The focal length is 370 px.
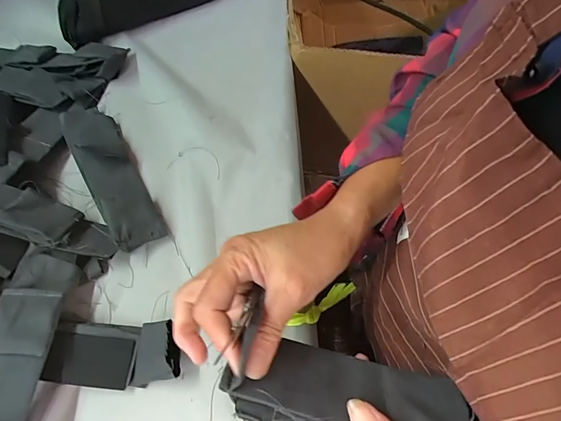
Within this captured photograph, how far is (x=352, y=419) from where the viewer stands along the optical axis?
0.21m

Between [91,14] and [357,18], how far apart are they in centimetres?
64.5

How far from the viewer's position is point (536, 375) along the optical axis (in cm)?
16.1

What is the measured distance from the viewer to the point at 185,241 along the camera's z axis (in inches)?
13.88

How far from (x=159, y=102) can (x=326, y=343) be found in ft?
1.07

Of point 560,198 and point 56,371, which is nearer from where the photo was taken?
point 560,198

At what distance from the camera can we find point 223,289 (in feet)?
0.72

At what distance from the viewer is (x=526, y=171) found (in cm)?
15.7

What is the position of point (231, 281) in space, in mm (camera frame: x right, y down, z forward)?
(-29, 43, 222)

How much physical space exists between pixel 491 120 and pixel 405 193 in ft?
0.29

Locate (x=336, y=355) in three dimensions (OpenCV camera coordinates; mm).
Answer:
(37, 97, 246)

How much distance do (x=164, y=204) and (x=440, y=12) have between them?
87.0cm

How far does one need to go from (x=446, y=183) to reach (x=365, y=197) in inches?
3.30

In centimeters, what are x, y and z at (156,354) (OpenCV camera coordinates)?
(-9.5, 11.0, 28.2)

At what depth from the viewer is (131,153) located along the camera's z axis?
40.0 centimetres

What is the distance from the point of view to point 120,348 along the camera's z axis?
0.30 m

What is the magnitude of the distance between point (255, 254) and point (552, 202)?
15.2 centimetres

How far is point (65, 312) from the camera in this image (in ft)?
1.06

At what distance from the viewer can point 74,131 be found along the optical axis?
403 mm

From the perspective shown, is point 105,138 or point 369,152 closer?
point 369,152

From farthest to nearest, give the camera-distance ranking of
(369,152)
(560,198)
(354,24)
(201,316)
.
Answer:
(354,24), (369,152), (201,316), (560,198)

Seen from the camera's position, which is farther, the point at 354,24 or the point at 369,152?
the point at 354,24

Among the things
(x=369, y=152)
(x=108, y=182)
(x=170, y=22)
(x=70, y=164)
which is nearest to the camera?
(x=369, y=152)
